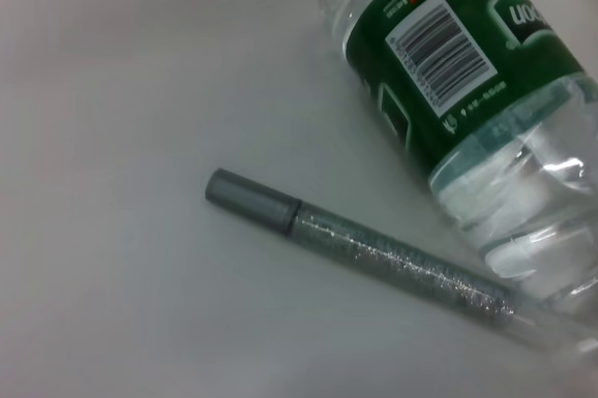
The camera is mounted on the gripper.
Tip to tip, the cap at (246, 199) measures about three centimetres.
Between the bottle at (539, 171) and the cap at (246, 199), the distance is ten centimetres.
